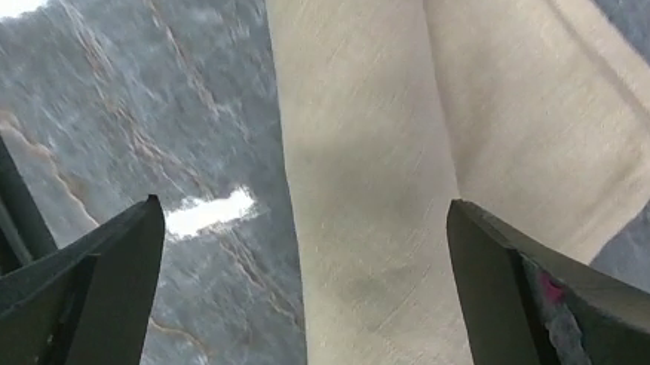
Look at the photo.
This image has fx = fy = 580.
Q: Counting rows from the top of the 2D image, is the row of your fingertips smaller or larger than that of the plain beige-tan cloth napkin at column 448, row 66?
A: larger
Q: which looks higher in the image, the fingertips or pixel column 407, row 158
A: pixel column 407, row 158
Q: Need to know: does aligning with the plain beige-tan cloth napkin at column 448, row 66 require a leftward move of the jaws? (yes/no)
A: no
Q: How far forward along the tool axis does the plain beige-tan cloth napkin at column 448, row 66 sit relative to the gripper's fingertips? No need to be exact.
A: 0.07 m
